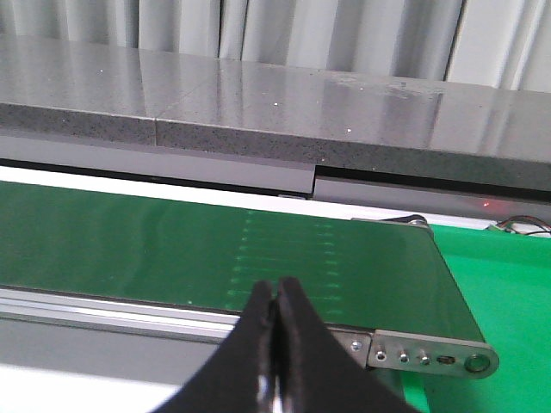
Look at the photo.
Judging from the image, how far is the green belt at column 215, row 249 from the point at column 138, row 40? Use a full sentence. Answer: The estimated distance from the point at column 138, row 40 to the green belt at column 215, row 249 is 0.942 metres.
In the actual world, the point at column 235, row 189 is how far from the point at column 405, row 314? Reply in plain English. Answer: Straight-line distance, the point at column 235, row 189 to the point at column 405, row 314: 0.359 metres.
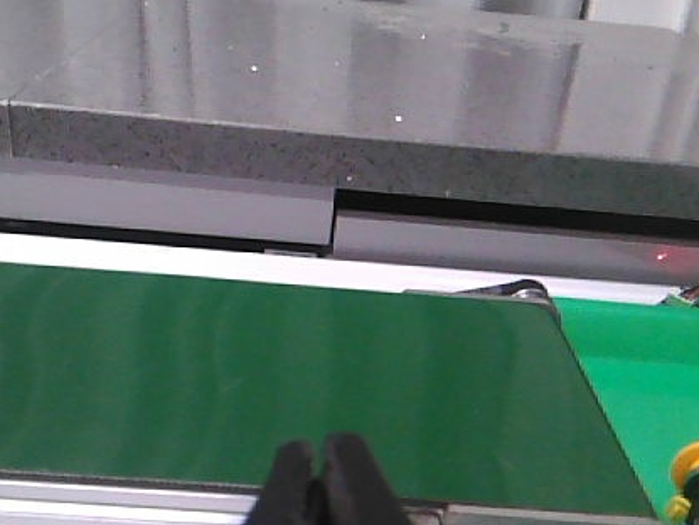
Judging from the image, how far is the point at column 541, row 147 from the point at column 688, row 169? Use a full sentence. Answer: The estimated distance from the point at column 688, row 169 to the point at column 541, row 147 is 0.097 metres.
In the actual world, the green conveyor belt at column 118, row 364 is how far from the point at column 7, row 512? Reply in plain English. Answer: Straight-line distance, the green conveyor belt at column 118, row 364 to the point at column 7, row 512: 0.076 metres.
